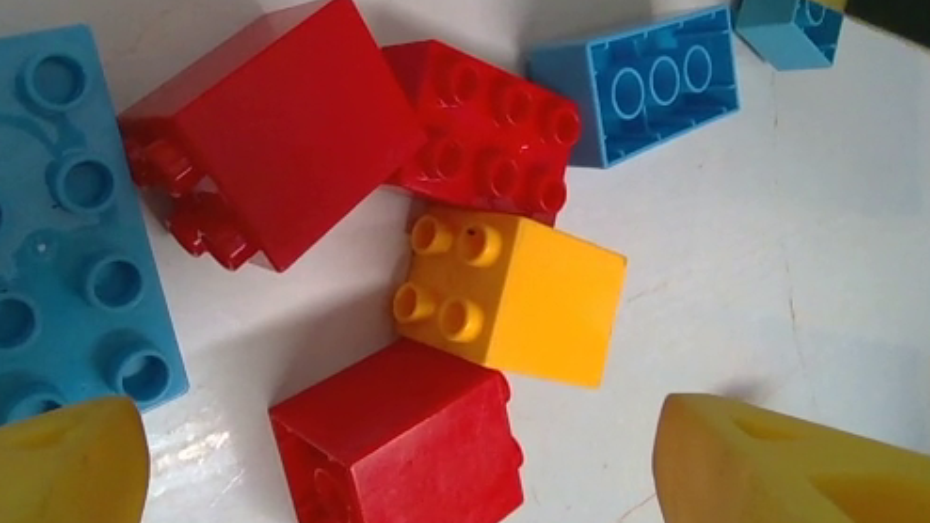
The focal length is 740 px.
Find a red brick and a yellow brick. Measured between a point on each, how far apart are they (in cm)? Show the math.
Red brick: at (396, 469), depth: about 13.6 cm
Yellow brick: at (511, 300), depth: about 15.2 cm
Gap in the image plane: about 3.7 cm
Depth gap = 15.2 - 13.6 = 1.6 cm
Distance = sqrt(gap in the image plane^2 + depth gap^2) = sqrt(3.7^2 + 1.6^2) = 4.0 cm
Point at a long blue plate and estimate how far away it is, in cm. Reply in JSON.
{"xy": [21, 215], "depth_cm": 10.8}
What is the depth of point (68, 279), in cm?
11.2
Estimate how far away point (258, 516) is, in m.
0.155
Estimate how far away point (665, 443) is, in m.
0.091
